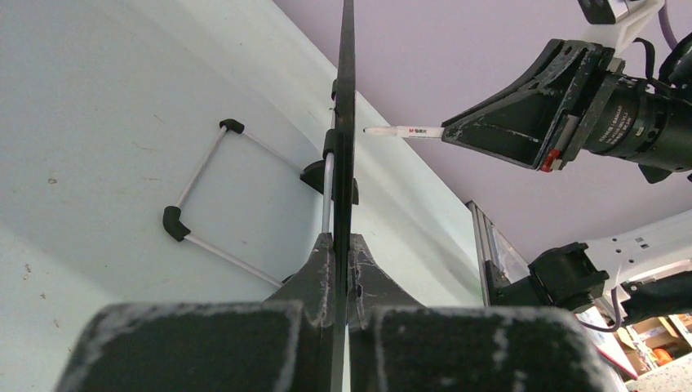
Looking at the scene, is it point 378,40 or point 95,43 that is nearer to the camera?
point 95,43

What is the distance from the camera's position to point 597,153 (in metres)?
0.30

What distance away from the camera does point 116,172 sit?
240mm

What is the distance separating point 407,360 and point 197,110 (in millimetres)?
354

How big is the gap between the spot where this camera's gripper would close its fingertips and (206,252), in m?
0.15

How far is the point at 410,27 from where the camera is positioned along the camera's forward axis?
0.68 meters

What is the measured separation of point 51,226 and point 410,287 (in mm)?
347

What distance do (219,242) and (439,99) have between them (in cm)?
59.2

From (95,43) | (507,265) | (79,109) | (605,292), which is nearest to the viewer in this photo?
(79,109)

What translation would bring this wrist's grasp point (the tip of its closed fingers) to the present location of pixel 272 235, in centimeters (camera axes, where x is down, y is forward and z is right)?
(1.6, 16.2, -6.6)

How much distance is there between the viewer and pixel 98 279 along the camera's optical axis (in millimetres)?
195

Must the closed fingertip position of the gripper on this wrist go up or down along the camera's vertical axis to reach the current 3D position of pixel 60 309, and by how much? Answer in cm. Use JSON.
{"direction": "down", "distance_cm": 3.8}

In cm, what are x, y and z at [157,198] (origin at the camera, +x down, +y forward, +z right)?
(0.1, 25.1, -13.7)

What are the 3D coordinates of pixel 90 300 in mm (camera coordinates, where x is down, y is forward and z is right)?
(56, 186, -139)

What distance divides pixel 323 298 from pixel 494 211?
0.82 meters

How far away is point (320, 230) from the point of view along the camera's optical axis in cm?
36.2

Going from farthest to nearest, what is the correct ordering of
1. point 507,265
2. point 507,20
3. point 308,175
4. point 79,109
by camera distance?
point 507,265 > point 507,20 > point 308,175 > point 79,109

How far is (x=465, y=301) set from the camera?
50.6 cm

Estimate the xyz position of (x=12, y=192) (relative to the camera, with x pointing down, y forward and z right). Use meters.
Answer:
(-0.002, 0.190, -0.184)

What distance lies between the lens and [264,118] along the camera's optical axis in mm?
415

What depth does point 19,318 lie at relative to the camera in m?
0.16

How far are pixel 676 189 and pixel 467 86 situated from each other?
481 mm

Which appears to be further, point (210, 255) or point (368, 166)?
point (368, 166)

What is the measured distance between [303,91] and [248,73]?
0.11m

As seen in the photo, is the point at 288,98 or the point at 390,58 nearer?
the point at 288,98

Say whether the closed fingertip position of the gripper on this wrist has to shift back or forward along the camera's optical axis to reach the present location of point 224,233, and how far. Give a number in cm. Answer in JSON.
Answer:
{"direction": "forward", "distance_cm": 12.6}

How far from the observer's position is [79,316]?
179 millimetres
